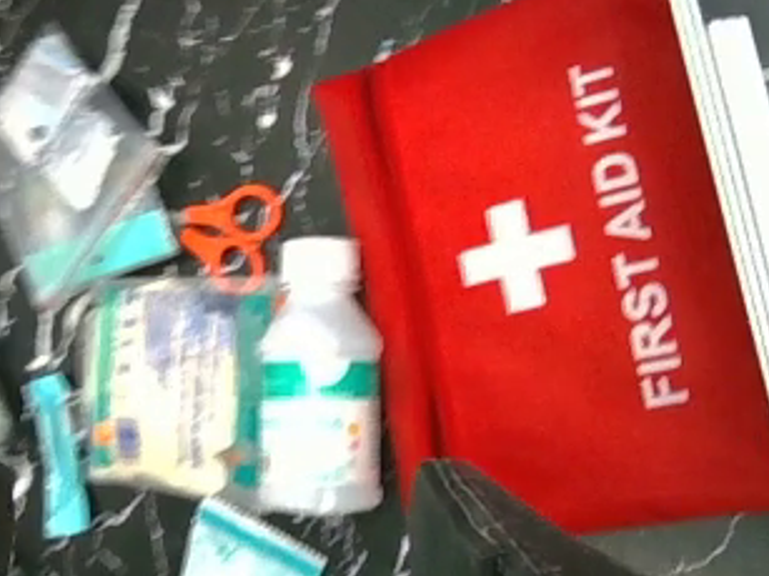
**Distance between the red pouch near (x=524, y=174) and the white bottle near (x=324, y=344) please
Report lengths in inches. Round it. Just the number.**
4

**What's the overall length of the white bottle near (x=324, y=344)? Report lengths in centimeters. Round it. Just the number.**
10

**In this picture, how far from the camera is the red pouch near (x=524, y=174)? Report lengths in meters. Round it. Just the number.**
0.33

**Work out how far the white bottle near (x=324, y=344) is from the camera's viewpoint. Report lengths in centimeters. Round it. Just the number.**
35

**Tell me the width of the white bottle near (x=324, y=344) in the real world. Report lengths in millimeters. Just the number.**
41

